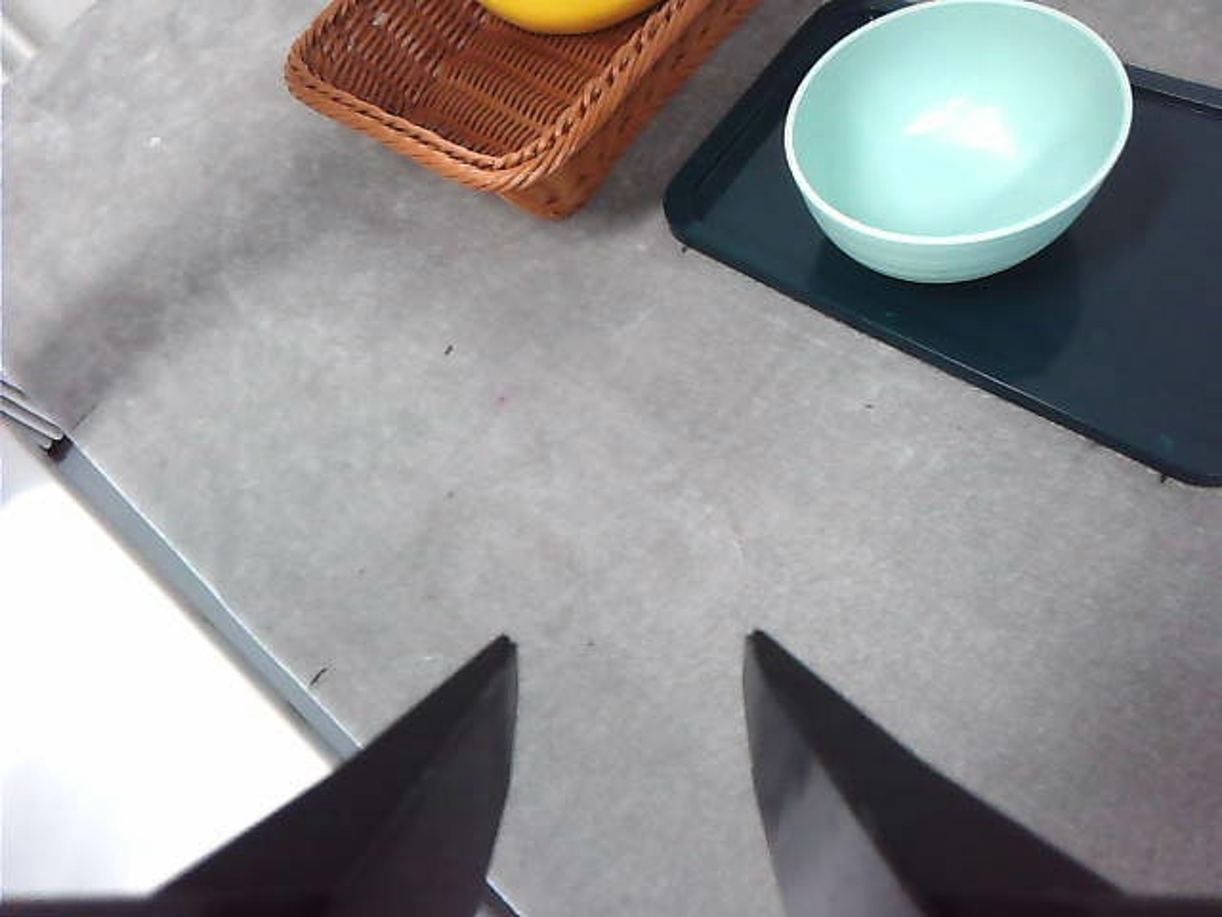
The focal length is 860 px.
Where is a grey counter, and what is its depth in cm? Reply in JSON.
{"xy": [631, 478], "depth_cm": 35.5}
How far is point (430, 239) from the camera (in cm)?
44.8
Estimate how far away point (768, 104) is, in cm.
42.3
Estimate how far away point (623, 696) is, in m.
0.32
